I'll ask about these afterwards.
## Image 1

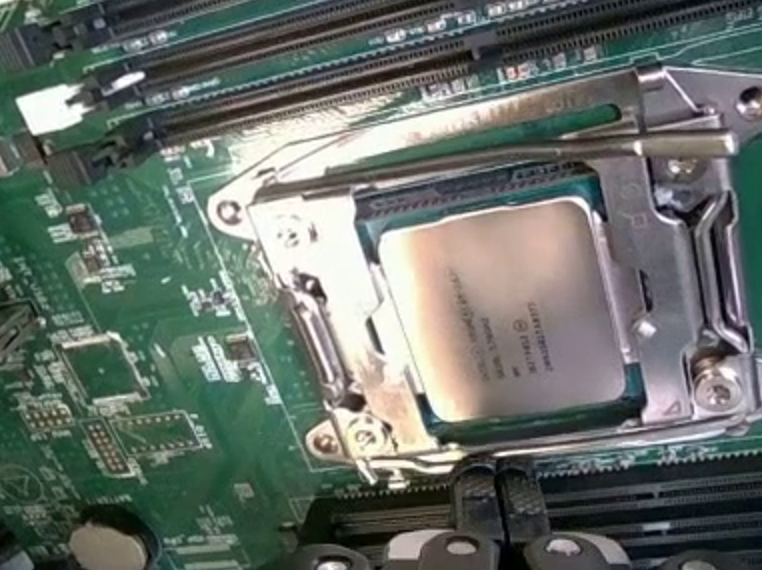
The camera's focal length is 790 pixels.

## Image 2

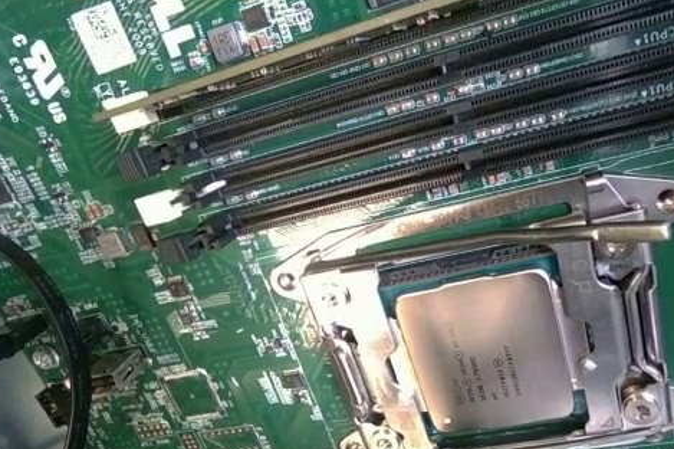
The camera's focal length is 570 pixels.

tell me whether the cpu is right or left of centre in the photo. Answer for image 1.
right
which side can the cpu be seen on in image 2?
right
